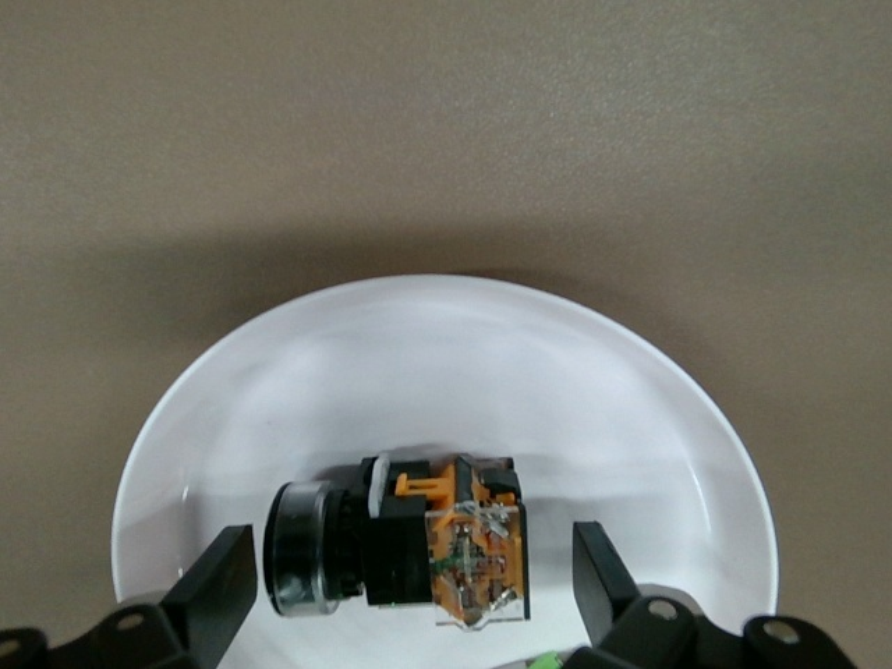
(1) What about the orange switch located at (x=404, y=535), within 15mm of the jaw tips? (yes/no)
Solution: No
